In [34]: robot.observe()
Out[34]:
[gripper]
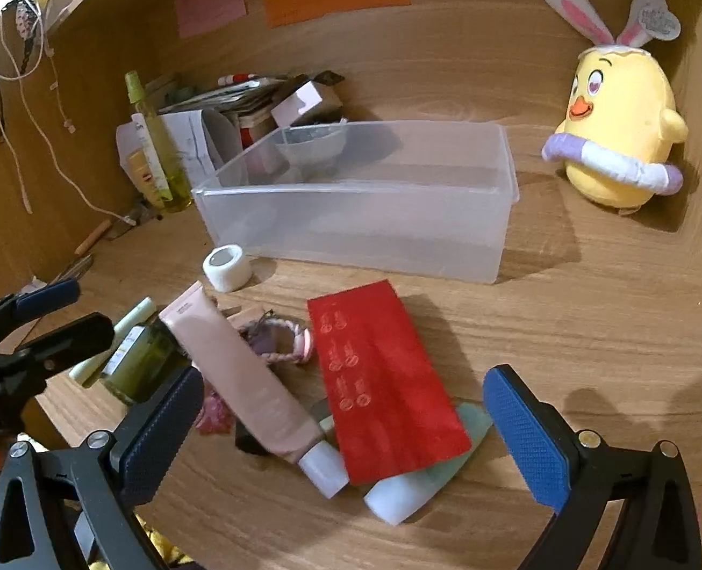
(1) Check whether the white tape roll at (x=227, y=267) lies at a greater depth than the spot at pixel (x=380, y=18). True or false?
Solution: false
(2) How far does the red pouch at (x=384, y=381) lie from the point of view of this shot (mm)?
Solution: 156 mm
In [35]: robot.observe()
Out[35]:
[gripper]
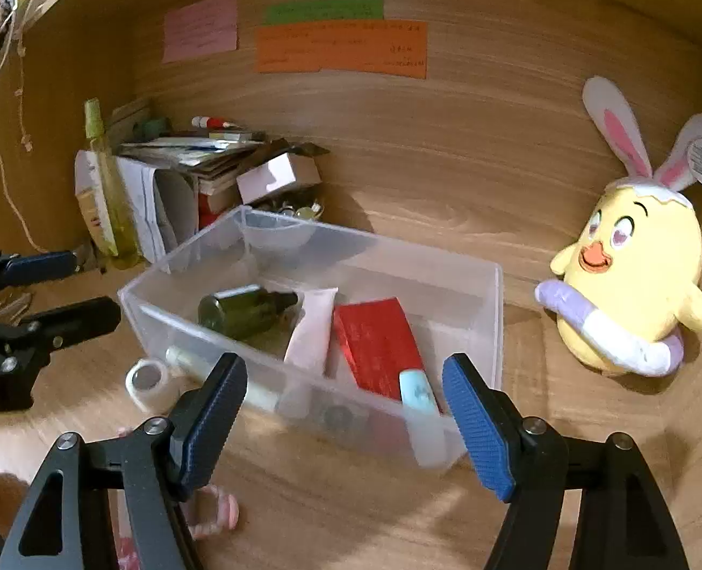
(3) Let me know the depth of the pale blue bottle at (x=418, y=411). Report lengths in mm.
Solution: 150 mm
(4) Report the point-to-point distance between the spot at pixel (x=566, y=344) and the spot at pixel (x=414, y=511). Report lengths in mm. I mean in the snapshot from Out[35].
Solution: 201 mm
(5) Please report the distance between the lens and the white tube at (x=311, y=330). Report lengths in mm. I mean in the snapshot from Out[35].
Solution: 276 mm
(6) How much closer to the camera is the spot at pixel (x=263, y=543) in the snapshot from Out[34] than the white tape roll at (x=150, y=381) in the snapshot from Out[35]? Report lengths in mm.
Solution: 93 mm
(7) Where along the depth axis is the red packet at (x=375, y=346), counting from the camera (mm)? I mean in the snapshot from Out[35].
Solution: 254 mm
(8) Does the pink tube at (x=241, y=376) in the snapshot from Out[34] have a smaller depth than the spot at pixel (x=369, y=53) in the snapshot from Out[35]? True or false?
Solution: true
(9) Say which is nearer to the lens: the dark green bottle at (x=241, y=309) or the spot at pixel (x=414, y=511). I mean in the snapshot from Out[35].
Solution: the spot at pixel (x=414, y=511)
